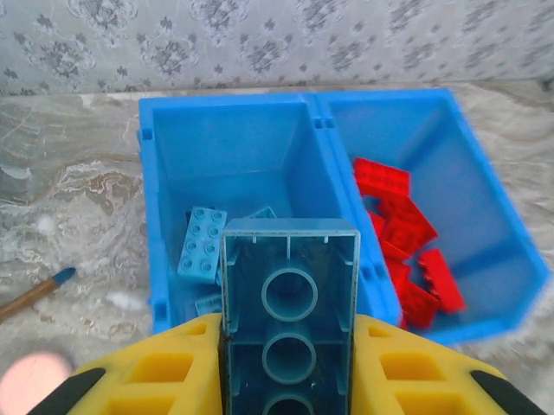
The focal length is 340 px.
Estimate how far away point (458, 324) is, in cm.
34.0
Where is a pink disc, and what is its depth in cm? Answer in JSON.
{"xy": [37, 373], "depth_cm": 25.7}
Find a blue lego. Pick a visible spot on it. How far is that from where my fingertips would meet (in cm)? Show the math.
Where the fingertips would meet: pixel (286, 335), depth: about 9.3 cm
Blue lego: pixel (201, 246), depth: about 29.4 cm
Forward = object depth - fingertip depth = 29.4 - 9.3 = 20.1 cm
Right of the fingertips: about -7.1 cm
Down from the fingertips: about -0.1 cm
Total distance = sqrt(forward^2 + right^2 + down^2) = sqrt(20.1^2 + (-7.1)^2 + (-0.1)^2) = 21.3 cm
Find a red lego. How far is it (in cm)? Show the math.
Pixel: (437, 274)
Opposite edges: (426, 251), (455, 312)
Span in pixels = sqrt((455 - 426)^2 + (312 - 251)^2) = 68 px
True span: about 6.3 cm
Distance from the camera = focal length * true span / span in pixels = 340 * 6.3 / 68 = 31.5 cm
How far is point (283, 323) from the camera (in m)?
0.078
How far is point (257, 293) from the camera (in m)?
0.080
